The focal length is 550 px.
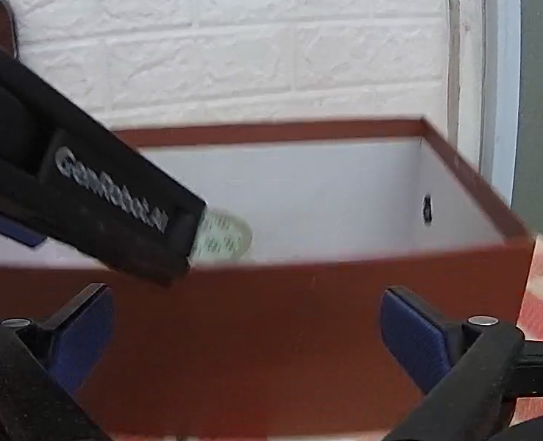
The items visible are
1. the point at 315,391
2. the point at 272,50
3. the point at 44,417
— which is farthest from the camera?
the point at 272,50

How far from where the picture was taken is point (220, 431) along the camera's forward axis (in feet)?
0.794

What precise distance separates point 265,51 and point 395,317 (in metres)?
0.460

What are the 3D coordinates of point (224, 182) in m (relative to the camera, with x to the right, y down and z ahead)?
(-0.032, -0.026, 0.375)

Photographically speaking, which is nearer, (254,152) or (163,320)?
(163,320)

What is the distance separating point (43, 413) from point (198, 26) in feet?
1.629

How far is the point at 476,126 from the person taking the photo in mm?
621

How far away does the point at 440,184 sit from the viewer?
32.8 cm

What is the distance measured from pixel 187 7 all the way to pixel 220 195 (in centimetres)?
23.0

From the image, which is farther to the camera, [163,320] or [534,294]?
[534,294]

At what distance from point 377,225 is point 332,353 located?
18.5cm

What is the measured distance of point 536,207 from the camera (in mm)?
690

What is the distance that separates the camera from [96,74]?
49.7 cm

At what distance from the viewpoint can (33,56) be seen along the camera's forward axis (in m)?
0.473

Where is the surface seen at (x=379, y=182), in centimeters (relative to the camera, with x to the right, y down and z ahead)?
(7.5, -2.6, 37.5)

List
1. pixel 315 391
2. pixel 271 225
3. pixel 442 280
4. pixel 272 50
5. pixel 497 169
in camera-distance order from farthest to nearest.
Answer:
pixel 497 169 > pixel 272 50 > pixel 271 225 > pixel 315 391 > pixel 442 280

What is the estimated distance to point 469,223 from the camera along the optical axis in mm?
277

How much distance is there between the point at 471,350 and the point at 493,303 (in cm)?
13.8

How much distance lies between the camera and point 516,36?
22.53 inches

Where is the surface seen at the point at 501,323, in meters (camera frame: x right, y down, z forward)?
(0.043, 0.020, 0.096)

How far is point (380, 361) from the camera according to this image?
222mm

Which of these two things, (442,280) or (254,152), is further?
(254,152)

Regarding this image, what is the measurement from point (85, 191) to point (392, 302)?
0.237 feet
